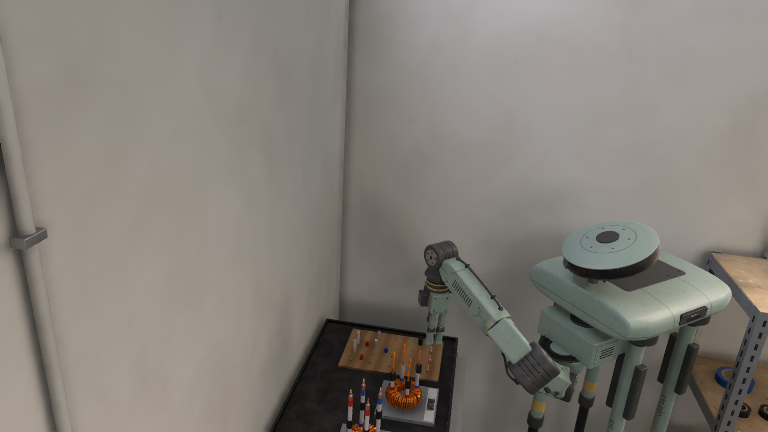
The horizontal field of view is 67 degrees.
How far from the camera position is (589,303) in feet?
5.018

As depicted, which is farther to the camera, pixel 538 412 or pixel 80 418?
pixel 538 412

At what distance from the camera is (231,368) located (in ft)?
3.974

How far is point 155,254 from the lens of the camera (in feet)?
2.805

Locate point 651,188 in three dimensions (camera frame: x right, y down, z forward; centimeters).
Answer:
(87.9, -9.0, 189.2)

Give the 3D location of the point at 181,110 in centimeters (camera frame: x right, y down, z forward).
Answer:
(-31.0, -16.1, 88.0)

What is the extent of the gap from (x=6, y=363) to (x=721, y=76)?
1901 mm

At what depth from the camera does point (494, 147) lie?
1933 mm

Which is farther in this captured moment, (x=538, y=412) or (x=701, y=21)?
(x=538, y=412)

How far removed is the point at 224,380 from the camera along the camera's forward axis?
3.874ft

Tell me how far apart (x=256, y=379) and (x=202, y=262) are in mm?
479

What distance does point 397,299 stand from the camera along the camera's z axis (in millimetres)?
2208

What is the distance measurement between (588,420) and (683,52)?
1399mm

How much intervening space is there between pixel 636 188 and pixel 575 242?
18.79 inches

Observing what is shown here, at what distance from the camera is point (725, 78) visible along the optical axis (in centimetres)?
173.7

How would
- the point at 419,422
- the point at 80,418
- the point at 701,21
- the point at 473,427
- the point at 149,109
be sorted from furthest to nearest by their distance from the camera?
the point at 473,427 > the point at 701,21 > the point at 419,422 > the point at 149,109 > the point at 80,418

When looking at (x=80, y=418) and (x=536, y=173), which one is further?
(x=536, y=173)

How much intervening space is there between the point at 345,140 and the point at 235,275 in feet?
3.085

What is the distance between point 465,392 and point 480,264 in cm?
57.2

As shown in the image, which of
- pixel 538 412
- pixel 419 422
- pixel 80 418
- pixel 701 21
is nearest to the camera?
pixel 80 418

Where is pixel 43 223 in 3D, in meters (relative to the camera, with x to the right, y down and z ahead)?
(-0.366, 0.008, 0.620)

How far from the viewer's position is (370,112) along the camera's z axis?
6.439 feet

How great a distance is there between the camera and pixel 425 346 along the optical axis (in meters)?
1.887
